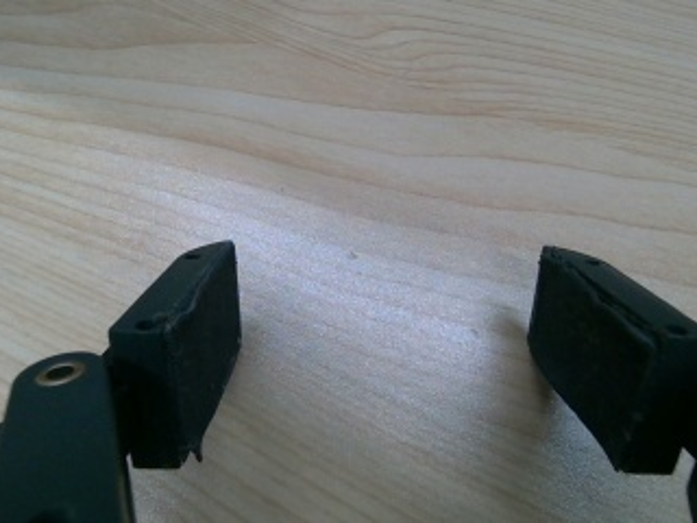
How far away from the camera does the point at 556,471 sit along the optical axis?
92mm

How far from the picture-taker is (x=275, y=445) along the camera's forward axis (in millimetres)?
94

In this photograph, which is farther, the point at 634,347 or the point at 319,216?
the point at 319,216

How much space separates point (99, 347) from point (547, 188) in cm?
11.6

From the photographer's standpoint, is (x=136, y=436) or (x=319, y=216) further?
(x=319, y=216)

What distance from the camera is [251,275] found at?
11.2cm

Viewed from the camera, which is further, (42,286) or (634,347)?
(42,286)

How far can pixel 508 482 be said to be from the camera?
0.091 meters

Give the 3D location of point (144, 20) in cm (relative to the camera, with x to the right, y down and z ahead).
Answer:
(-6.8, -8.0, 15.6)

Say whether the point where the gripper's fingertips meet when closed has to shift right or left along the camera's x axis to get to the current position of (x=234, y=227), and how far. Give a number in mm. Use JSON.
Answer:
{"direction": "left", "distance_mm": 37}

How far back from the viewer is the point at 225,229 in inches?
4.64

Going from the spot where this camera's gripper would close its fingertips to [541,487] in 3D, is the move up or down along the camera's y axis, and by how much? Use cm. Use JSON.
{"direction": "down", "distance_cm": 3.5}

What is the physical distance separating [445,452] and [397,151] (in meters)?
0.078

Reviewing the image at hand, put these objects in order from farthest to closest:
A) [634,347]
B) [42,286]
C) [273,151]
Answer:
[273,151]
[42,286]
[634,347]

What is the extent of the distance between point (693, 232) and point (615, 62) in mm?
64

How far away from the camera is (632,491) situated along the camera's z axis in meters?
0.090

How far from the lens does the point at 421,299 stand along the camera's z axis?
0.359ft

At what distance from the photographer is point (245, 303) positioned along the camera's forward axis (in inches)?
4.27

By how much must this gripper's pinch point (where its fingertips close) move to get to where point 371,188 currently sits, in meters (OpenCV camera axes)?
(-0.003, -0.028, 0.012)

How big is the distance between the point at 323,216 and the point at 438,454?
0.201 feet

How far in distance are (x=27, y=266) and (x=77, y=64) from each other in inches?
2.82

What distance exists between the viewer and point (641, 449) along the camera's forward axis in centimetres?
6.8

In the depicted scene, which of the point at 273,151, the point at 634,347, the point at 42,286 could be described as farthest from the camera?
the point at 273,151

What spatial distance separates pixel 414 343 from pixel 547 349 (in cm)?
2.7

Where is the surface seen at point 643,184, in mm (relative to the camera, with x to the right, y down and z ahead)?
(80, -21, 127)

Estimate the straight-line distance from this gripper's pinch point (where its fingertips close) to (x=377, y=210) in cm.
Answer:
2.3

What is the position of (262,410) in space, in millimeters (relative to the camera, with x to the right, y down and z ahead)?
(-18, 31, 97)
